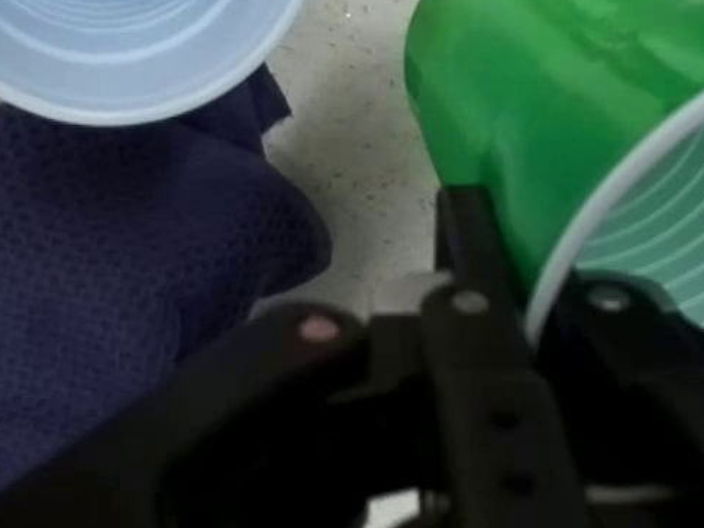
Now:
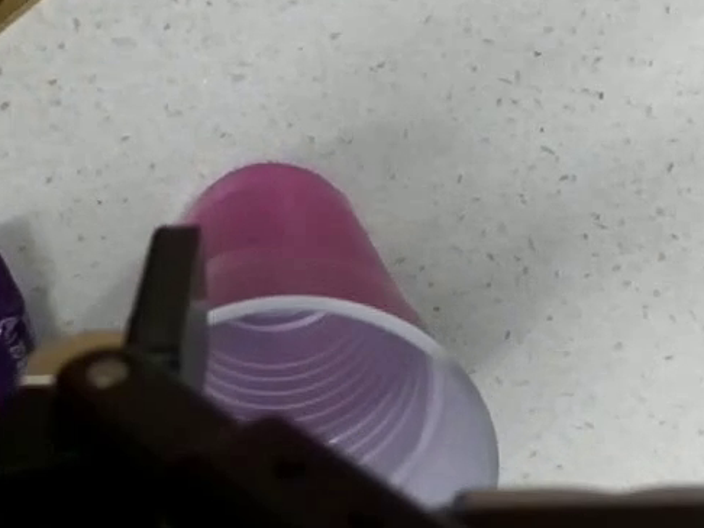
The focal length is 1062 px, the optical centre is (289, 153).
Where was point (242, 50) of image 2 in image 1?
out of view
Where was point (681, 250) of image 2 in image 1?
out of view
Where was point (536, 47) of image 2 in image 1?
out of view
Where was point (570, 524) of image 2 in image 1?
on the gripper
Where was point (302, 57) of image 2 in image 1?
out of view
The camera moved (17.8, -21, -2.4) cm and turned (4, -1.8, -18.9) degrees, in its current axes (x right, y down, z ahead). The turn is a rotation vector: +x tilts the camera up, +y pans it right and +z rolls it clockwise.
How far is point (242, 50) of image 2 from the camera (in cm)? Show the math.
Match in image 1: out of view, so can't triangulate
Estimated depth ≈ 32.0 cm
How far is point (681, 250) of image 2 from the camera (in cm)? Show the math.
Match in image 1: out of view, so can't triangulate
Estimated depth ≈ 35.4 cm
